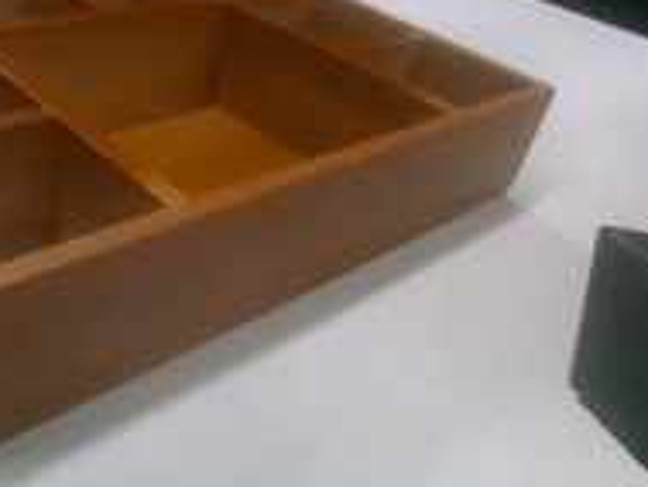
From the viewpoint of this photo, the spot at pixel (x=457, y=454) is 21.5 centimeters away.
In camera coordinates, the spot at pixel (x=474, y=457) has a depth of 21.6 centimeters.
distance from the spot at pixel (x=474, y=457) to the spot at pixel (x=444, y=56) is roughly 18.7 centimeters
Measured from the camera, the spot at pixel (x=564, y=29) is 59.5 centimeters away.
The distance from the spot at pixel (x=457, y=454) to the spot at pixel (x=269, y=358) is 5.7 centimeters.
